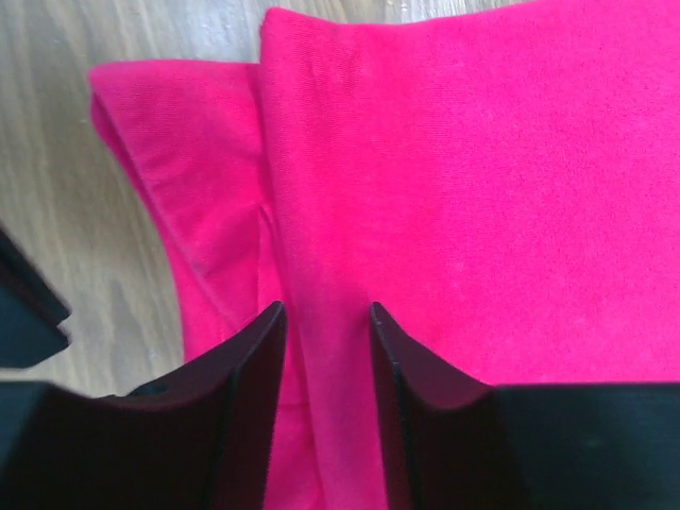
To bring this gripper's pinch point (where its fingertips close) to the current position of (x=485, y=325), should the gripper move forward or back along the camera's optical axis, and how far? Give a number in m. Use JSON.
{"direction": "forward", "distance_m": 0.021}

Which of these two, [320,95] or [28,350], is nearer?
[28,350]

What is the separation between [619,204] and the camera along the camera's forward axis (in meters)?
0.166

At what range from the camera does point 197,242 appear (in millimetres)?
159

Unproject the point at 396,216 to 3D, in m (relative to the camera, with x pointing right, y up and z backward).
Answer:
(0.022, 0.018, -0.168)

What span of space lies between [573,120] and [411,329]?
106mm

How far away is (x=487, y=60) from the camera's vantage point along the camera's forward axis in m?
0.164

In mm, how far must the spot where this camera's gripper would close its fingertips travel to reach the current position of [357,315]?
19

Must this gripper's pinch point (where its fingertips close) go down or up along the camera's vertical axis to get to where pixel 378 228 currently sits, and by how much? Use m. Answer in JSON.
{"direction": "up", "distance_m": 0.029}

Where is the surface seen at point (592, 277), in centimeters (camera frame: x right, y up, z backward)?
(10.1, -0.7, -16.8)

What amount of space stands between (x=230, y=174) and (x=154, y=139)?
1.14 inches

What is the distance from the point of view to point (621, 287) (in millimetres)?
167

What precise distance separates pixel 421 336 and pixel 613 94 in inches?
4.84

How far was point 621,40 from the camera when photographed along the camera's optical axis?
0.161m

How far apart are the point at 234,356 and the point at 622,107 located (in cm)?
17.3

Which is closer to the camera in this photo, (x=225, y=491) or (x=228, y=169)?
(x=225, y=491)

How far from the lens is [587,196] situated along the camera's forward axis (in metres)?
0.167

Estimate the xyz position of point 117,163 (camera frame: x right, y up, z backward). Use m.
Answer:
(-0.096, 0.042, -0.176)

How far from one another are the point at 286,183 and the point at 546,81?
11.1 centimetres

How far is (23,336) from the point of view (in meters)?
0.099

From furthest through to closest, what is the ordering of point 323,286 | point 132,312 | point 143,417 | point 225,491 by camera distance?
point 132,312
point 323,286
point 225,491
point 143,417

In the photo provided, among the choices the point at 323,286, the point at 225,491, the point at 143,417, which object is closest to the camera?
the point at 143,417

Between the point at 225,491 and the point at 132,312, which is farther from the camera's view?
the point at 132,312

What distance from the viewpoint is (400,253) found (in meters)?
0.168

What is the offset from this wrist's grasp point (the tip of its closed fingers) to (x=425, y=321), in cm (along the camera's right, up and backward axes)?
(4.0, -0.8, -2.1)

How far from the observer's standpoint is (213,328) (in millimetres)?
173

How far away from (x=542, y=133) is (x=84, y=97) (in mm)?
190
